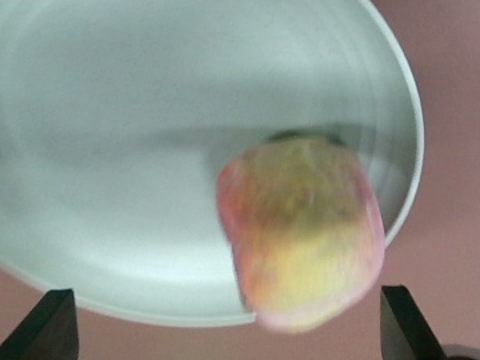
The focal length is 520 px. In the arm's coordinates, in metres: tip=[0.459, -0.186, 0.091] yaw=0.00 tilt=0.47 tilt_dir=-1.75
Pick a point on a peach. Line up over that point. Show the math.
Peach: at (299, 228)
Where the gripper would land: (244, 199)
Error right in the picture ≈ 0.022 m
Error up in the picture ≈ 0.000 m
Picture right, in the arm's axes = (cos(yaw), sin(yaw)) = (cos(0.00), sin(0.00)) = (1.000, 0.000)
Picture up, in the arm's axes = (-sin(yaw), cos(yaw)) = (0.000, 1.000)
Move = error right * picture right + error up * picture up = 0.022 * (1.000, 0.000) + 0.000 * (0.000, 1.000) = (0.022, 0.000) m
New position = tip + move = (0.459, -0.186) + (0.022, 0.000) = (0.481, -0.186) m
Distance to move = sqrt(0.022^2 + 0.000^2) = 0.022 m
Lined up before moving (within 0.02 m)? 0.022 >= 0.02, so no
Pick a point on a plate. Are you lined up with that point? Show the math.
Plate: at (74, 82)
Where the gripper would land: (244, 199)
Error right in the picture ≈ -0.078 m
Error up in the picture ≈ 0.027 m
Picture right, in the arm's axes = (cos(yaw), sin(yaw)) = (cos(0.00), sin(0.00)) = (1.000, 0.000)
Picture up, in the arm's axes = (-sin(yaw), cos(yaw)) = (0.000, 1.000)
Move = error right * picture right + error up * picture up = -0.078 * (1.000, 0.000) + 0.027 * (0.000, 1.000) = (-0.078, 0.027) m
New position = tip + move = (0.459, -0.186) + (-0.078, 0.027) = (0.381, -0.159) m
Distance to move = sqrt((-0.078)^2 + 0.027^2) = 0.083 m
Lined up (within 0.02 m)? 0.083 >= 0.02, so no
